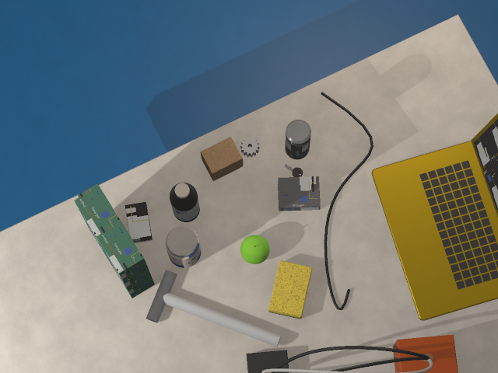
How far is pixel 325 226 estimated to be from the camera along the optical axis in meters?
3.146

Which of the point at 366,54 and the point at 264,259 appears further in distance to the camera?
the point at 366,54

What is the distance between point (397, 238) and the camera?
3.131 metres

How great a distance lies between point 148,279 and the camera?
3039 millimetres

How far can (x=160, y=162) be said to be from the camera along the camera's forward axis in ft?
10.466

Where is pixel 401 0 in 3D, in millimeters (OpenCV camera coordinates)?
(437, -535, 4208)

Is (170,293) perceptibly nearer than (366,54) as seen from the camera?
Yes

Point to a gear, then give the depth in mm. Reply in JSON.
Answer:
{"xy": [250, 144], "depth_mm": 3178}

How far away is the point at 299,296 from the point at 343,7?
1355 millimetres

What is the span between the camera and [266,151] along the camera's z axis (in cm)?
319.3

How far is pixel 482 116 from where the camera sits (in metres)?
3.207

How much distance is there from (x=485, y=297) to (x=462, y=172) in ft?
0.906

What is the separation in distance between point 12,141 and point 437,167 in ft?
4.705

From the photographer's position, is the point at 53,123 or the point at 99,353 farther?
the point at 53,123

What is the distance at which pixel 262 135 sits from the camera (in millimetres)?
3202

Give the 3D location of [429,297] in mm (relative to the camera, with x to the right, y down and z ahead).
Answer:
(381, 234, 3099)

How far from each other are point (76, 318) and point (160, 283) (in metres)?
0.194

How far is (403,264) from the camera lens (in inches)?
122.69
